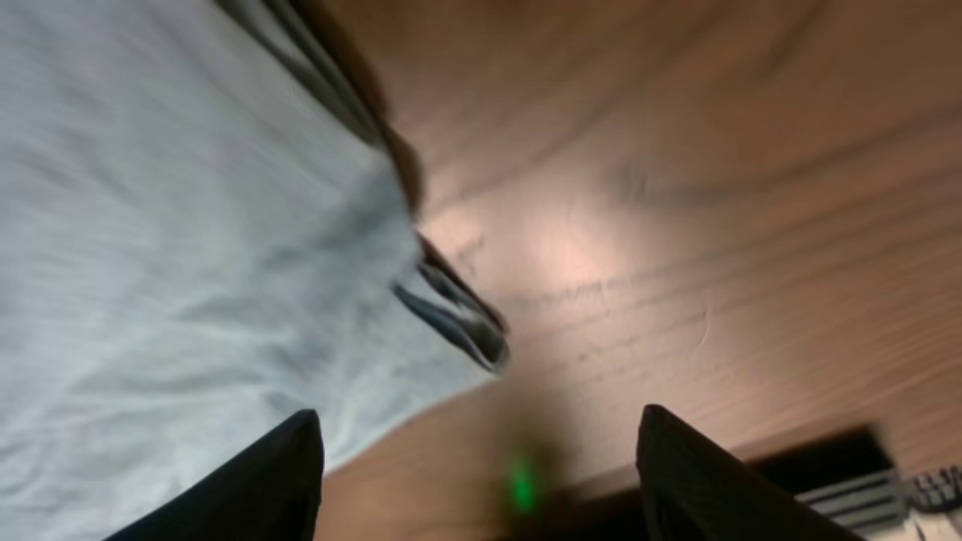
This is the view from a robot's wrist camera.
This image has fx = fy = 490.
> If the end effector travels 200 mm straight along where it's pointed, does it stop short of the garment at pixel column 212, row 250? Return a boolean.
false
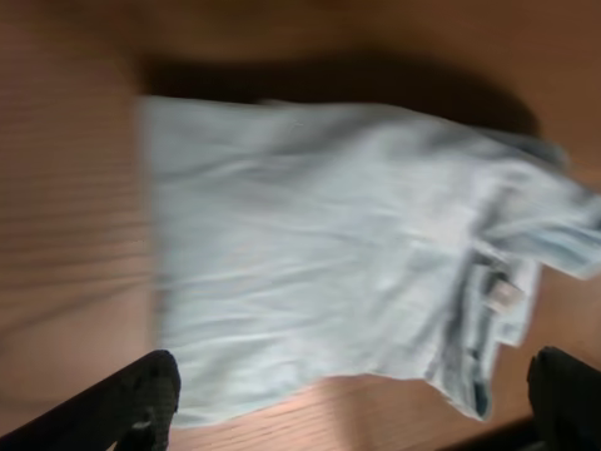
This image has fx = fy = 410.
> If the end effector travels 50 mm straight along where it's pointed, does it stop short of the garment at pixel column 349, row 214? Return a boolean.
true
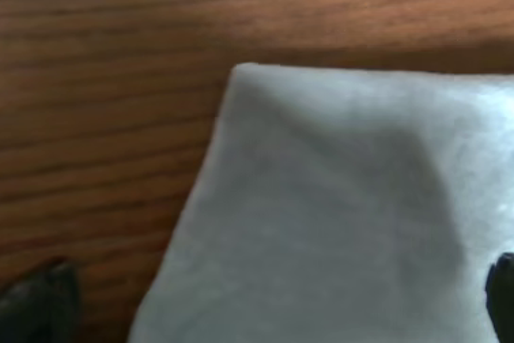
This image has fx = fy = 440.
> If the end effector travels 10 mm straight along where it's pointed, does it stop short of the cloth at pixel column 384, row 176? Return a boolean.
true
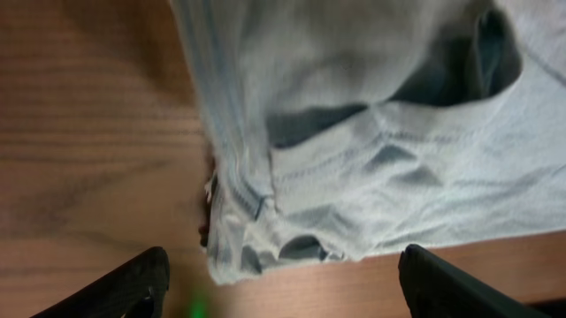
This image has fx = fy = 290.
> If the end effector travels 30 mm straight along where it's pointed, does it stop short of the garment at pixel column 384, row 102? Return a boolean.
true
